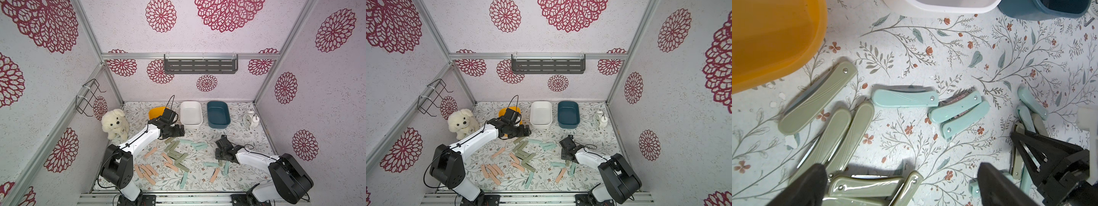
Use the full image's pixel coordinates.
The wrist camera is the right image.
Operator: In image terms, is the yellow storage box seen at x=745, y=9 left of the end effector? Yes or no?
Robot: yes
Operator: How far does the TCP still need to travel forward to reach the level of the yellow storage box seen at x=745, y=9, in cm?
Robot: The yellow storage box seen at x=745, y=9 is 11.3 centimeters ahead.
